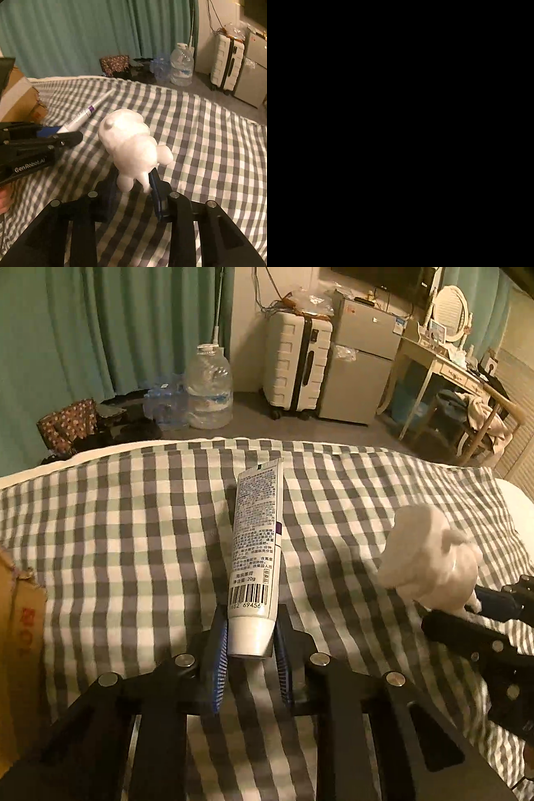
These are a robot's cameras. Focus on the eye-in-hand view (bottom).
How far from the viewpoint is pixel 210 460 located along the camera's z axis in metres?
0.18

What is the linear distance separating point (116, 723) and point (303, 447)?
0.22 metres

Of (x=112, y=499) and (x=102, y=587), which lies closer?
(x=102, y=587)

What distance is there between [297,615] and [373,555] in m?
0.07

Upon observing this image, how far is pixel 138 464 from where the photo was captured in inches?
6.71

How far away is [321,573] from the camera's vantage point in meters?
0.16

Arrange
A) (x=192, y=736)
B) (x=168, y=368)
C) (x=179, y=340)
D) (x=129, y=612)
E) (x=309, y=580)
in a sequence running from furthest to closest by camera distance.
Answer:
(x=168, y=368) > (x=179, y=340) > (x=309, y=580) > (x=129, y=612) > (x=192, y=736)

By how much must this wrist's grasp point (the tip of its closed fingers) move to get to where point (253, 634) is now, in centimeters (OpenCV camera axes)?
(0.4, -0.2, -3.1)

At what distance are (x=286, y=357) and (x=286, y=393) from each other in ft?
0.69

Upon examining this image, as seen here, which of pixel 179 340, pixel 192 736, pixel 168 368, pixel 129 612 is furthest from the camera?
pixel 168 368

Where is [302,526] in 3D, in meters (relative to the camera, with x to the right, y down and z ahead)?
(0.024, -0.006, 0.173)

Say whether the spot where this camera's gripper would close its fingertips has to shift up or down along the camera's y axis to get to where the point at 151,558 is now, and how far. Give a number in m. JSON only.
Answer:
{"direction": "up", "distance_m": 0.027}

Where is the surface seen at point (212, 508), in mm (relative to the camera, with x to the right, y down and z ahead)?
(-36, -17, 168)

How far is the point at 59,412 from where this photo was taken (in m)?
0.87

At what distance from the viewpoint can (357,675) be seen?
0.07 meters

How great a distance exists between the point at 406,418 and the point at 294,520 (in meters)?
1.73

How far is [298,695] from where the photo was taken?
63 mm

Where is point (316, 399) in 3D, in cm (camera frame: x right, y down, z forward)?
(28.6, -75.5, 125.8)

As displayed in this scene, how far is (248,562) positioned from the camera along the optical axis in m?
0.12

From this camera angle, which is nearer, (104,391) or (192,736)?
(192,736)

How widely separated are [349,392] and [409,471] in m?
1.28

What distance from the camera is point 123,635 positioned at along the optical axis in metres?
0.12

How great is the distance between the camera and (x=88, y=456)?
0.18 meters

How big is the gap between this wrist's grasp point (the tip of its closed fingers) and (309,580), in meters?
0.04

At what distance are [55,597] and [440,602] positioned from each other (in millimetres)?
228

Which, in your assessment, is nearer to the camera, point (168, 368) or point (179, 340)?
point (179, 340)

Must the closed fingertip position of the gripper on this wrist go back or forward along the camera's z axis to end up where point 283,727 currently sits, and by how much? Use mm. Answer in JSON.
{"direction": "back", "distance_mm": 24}
